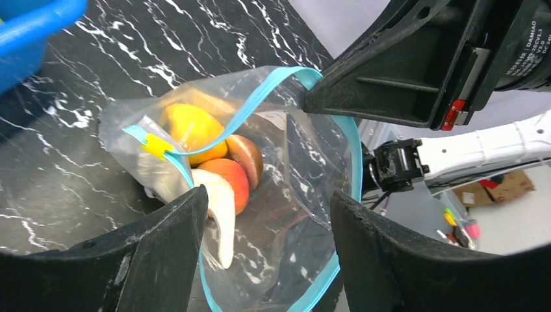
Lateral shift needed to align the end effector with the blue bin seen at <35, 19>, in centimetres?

Left by 17.4 centimetres.

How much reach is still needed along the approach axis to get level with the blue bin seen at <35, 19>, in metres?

0.130 metres.

